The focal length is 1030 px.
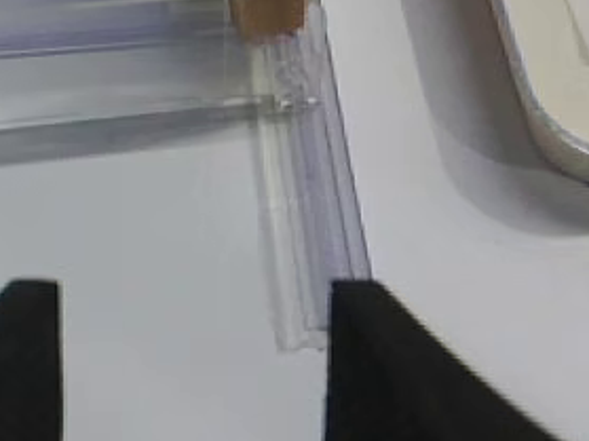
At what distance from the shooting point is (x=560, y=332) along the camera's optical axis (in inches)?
13.27

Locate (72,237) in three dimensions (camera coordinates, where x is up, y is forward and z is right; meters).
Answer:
(-0.006, 0.341, -0.074)

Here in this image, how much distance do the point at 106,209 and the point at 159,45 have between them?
0.233ft

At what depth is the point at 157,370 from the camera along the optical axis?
0.322 meters

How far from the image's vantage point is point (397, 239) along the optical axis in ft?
1.141

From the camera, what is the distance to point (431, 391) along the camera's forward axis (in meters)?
0.093

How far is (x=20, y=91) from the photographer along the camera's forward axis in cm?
36.6

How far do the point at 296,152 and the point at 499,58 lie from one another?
0.280 feet

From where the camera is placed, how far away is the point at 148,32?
381mm

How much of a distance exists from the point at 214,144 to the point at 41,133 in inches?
2.42

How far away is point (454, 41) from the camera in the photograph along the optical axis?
387 mm

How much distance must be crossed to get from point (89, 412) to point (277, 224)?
86 mm

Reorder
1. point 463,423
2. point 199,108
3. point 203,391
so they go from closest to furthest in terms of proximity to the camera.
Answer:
point 463,423 → point 203,391 → point 199,108

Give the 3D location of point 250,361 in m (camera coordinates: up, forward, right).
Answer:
(-0.043, 0.326, -0.014)

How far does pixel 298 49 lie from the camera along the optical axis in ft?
1.239

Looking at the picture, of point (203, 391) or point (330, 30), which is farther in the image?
point (330, 30)

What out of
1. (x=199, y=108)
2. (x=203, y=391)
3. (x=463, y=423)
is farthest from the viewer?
(x=199, y=108)

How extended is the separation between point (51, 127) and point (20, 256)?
50mm

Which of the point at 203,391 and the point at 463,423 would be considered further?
the point at 203,391

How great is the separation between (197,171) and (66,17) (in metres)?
0.086

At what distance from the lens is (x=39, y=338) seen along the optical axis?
10.2cm

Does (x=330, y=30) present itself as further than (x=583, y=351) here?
Yes

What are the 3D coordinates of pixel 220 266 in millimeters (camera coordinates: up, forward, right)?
(-15, 339, -24)
